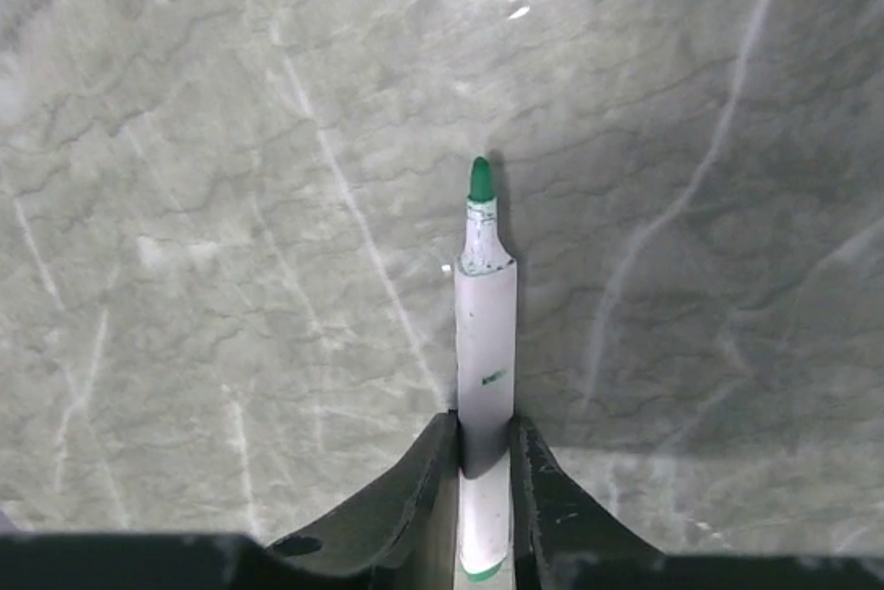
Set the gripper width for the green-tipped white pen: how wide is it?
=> 1.2cm.
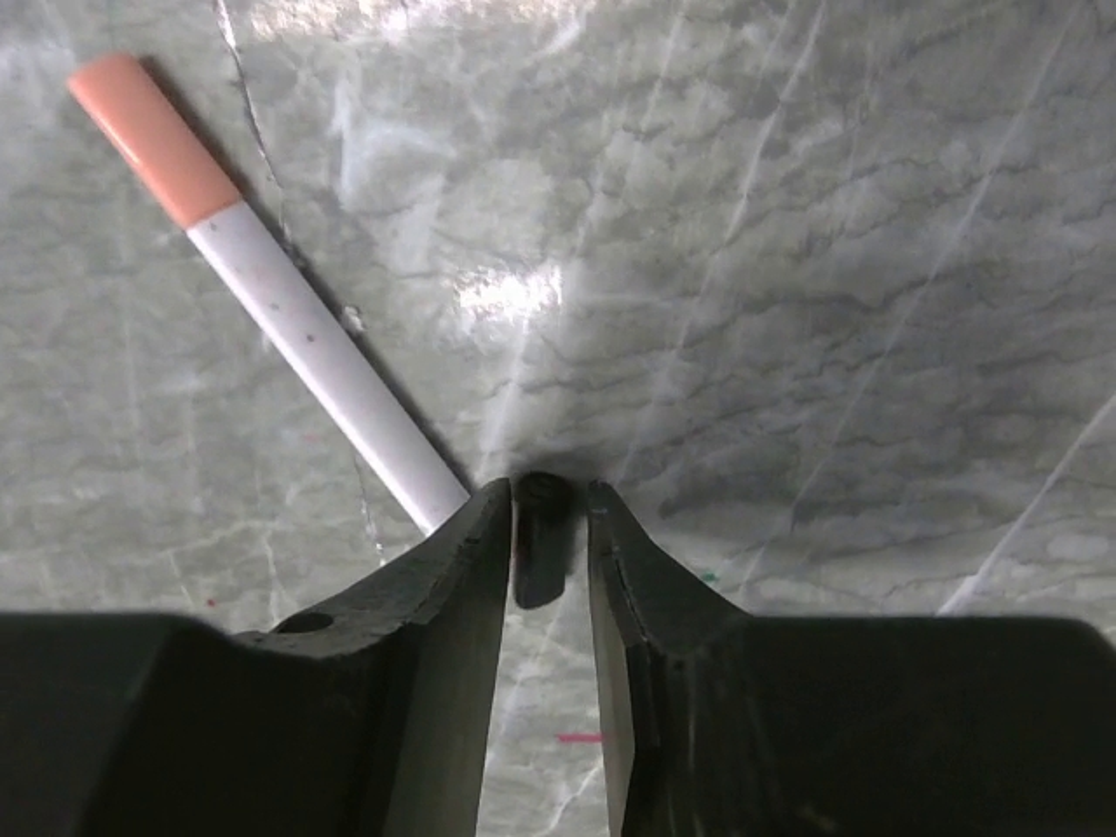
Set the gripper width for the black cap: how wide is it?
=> 1.3cm.
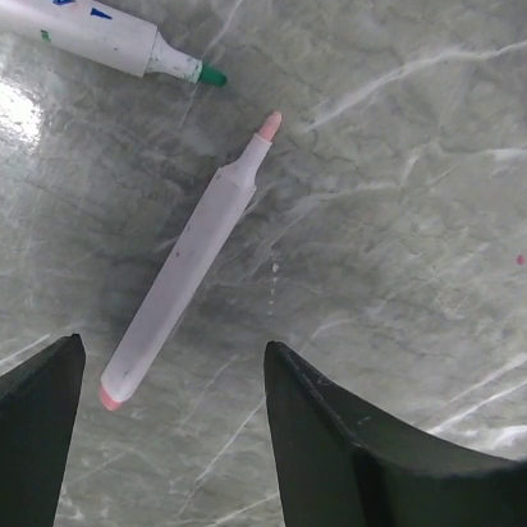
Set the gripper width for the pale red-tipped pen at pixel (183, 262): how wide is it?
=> 1.3cm.
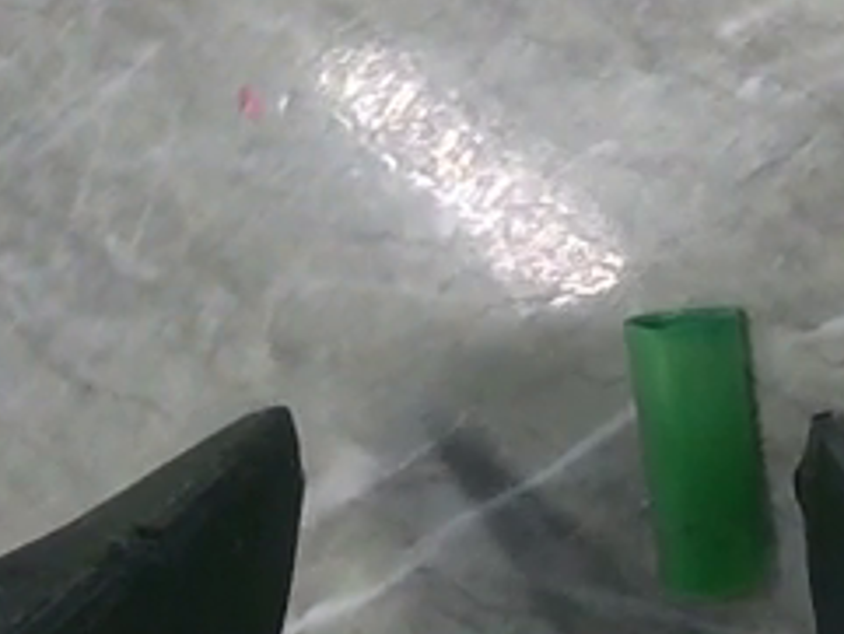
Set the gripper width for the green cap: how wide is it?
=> 1.3cm.
